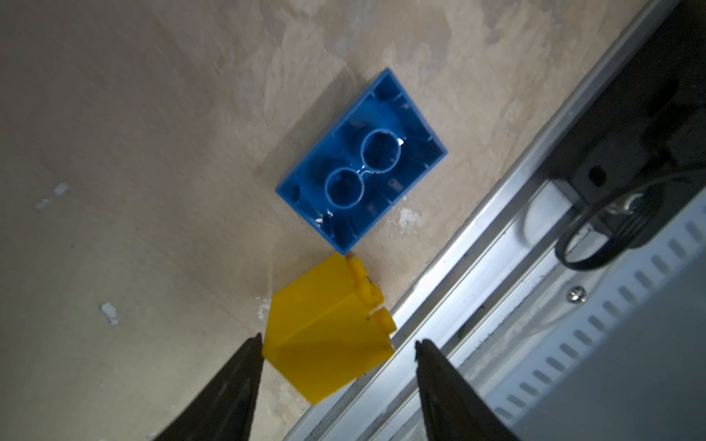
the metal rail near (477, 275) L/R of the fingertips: right
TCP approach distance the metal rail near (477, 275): 3.4 cm
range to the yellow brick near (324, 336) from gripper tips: 1.5 cm
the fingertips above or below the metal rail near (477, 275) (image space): below
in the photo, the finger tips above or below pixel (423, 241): below
